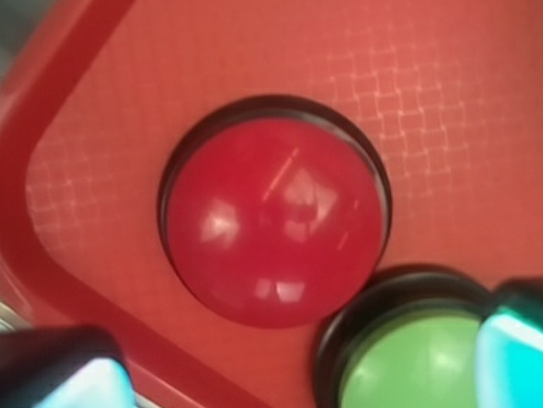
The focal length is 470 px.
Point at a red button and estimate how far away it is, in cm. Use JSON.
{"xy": [275, 208], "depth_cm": 14.8}
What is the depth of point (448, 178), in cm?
18.7
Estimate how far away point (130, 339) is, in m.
0.180
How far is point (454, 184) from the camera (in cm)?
18.7
